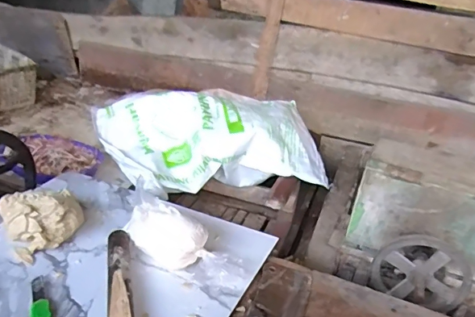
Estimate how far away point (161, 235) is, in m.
0.72
